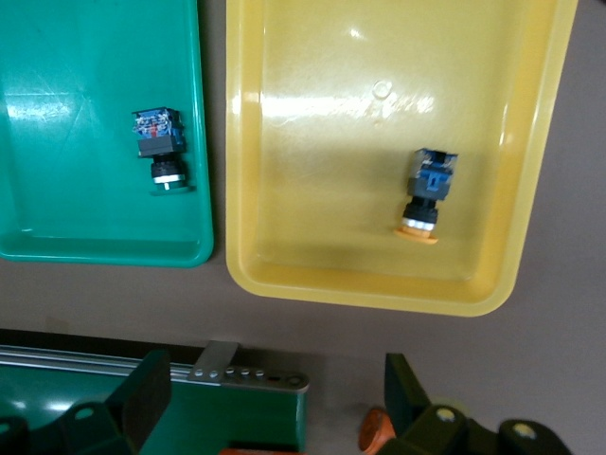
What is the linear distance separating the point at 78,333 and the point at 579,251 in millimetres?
541

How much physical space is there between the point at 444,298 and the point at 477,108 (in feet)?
0.567

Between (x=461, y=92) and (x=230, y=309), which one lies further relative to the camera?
(x=230, y=309)

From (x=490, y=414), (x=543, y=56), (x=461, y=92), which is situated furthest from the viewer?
(x=490, y=414)

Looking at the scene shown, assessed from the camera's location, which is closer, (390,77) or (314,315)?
(390,77)

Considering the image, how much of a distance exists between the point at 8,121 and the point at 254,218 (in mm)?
273

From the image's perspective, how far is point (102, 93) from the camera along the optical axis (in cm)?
35.3

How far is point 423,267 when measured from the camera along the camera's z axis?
360mm

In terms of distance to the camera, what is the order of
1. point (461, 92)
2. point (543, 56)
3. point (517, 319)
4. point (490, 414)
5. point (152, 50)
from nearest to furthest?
1. point (543, 56)
2. point (461, 92)
3. point (152, 50)
4. point (517, 319)
5. point (490, 414)

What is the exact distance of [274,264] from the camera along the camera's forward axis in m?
0.375

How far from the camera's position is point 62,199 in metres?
0.387

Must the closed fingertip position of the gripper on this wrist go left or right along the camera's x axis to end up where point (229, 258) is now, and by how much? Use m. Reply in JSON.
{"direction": "left", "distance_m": 0.062}

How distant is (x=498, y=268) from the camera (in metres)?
0.333

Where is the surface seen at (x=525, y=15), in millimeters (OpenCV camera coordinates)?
(178, -172, 293)

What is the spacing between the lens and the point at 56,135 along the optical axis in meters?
0.369

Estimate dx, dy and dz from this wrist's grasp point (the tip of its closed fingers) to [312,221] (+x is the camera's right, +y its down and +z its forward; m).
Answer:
(0.018, -0.067, 0.196)

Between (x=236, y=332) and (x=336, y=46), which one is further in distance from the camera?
(x=236, y=332)

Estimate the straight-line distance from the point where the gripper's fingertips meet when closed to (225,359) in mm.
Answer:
237

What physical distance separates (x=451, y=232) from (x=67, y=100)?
0.396 m

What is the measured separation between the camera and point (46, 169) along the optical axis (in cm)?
38.0

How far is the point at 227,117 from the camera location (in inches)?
12.45

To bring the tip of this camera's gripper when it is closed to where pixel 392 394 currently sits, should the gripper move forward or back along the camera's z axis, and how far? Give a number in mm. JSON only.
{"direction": "back", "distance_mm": 29}

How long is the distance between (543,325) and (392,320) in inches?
5.76

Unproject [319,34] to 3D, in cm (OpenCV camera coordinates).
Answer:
(1.2, -16.8, 31.6)

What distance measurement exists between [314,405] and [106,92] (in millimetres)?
395

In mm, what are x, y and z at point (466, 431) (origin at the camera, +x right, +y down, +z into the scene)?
(43, 55, 98)

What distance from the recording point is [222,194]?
0.363 metres
